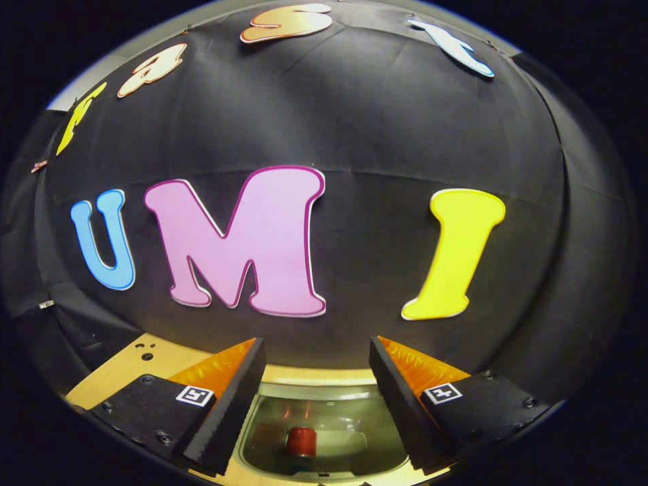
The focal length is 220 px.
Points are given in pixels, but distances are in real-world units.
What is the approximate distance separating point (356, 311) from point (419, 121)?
0.400m

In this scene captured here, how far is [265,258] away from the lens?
0.355 meters

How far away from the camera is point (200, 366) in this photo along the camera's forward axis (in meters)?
0.086

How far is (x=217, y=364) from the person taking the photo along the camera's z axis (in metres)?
0.094

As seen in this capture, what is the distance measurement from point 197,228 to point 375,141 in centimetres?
33.7

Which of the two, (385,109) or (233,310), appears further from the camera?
(233,310)

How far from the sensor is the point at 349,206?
0.322m

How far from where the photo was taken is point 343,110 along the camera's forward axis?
0.884 feet

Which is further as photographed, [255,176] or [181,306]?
[181,306]

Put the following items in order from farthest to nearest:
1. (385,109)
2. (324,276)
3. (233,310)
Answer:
(233,310) → (324,276) → (385,109)

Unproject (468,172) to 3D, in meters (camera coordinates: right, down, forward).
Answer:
(0.245, -0.137, 0.288)

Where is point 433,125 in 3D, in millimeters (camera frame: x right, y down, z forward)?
(178, -217, 267)

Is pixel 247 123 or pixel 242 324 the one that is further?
pixel 242 324

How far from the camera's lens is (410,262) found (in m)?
0.351

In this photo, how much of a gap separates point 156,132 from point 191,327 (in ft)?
1.760

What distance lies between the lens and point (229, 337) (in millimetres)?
453

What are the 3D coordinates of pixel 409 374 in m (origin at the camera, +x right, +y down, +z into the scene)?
(0.046, 0.077, 0.086)

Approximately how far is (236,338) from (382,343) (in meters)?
0.450

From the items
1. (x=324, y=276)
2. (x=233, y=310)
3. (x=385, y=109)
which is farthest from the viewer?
(x=233, y=310)

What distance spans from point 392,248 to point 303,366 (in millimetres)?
430

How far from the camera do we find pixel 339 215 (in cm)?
32.8

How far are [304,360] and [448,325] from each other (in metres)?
0.368

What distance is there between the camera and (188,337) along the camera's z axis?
484 mm
